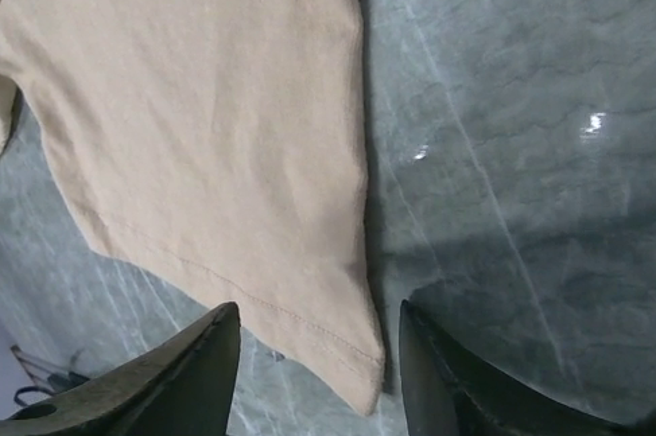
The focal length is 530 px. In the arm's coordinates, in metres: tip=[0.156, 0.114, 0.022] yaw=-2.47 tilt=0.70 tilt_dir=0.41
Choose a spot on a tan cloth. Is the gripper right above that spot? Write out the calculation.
Tan cloth: at (183, 62)
Spot straight below the gripper: (351, 285)
Offset right in the picture ≈ -0.065 m
Offset up in the picture ≈ 0.052 m
Picture right, in the arm's axes = (cos(yaw), sin(yaw)) = (cos(-2.47), sin(-2.47)) = (-0.783, -0.622)
Picture up, in the arm's axes = (-sin(yaw), cos(yaw)) = (0.622, -0.783)
Move = offset right × picture right + offset up × picture up = -0.065 × (-0.783, -0.622) + 0.052 × (0.622, -0.783) = (0.083, 0.000) m
Goal = tip + move = (0.156, 0.114) + (0.083, 0.000) = (0.239, 0.114) m
Distance to move = √(0.083² + 0.000²) = 0.083 m
Lined up (within 0.02 m)? 0.083 ≥ 0.02, so no
